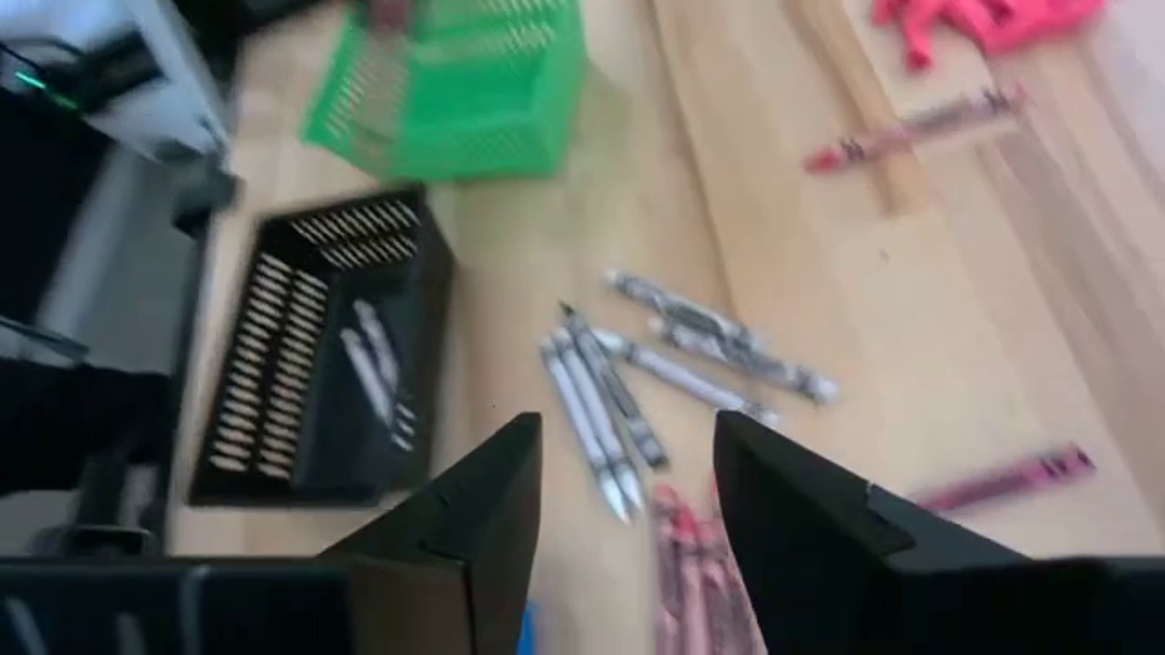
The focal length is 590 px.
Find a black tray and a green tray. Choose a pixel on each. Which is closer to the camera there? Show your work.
Black tray: at (297, 444), depth ≈ 31.6 cm
Green tray: at (446, 99), depth ≈ 38.3 cm
Comparison: 31.6 < 38.3
Closer: black tray
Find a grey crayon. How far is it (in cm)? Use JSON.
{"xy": [576, 324], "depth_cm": 28.7}
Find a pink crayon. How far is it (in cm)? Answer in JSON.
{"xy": [1058, 466], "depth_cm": 20.5}
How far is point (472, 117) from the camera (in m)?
0.370
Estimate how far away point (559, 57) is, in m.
0.300
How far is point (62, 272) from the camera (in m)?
1.883
